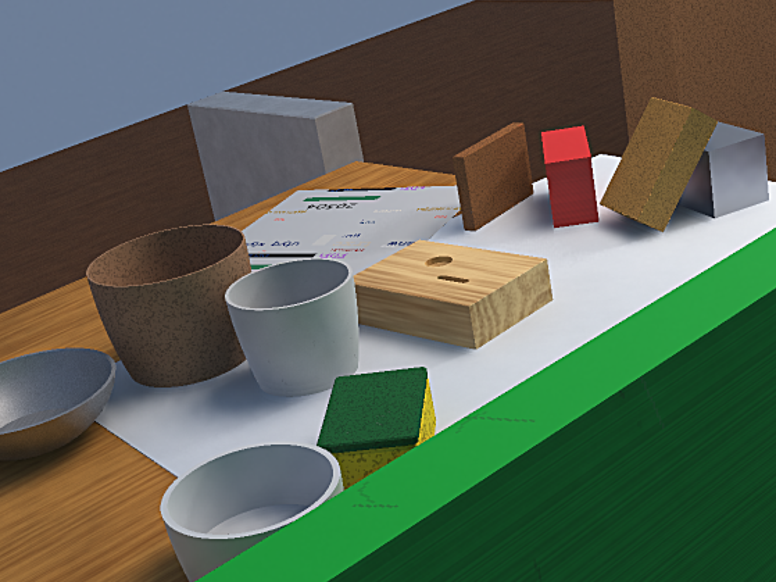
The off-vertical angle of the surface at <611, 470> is 0 deg.
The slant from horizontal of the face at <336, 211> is 0 deg.
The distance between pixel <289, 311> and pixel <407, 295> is 11cm.
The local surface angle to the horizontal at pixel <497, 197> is 90 deg.
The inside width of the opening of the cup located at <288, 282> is 8cm.
